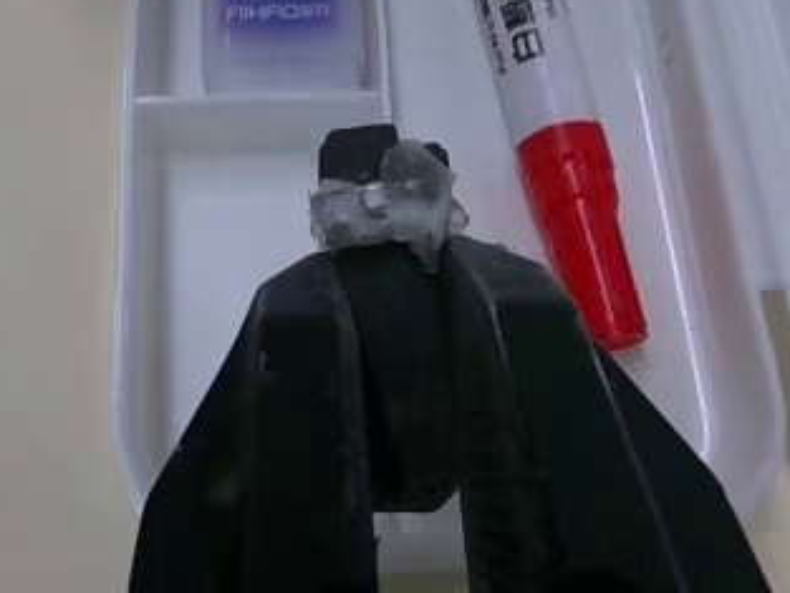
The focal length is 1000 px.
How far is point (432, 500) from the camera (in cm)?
8.5
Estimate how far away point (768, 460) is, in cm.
14.1
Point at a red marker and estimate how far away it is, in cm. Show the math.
Position in the image: (548, 104)
Endpoints: (480, 24), (563, 0)
Span in pixels = √((563 - 480)² + (24 - 0)²) = 86 px
Physical span ≈ 1.4 cm
Depth = focal length × physical span / span in pixels = 1000 × 1.4 / 86 = 16.3 cm
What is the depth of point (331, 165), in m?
0.10
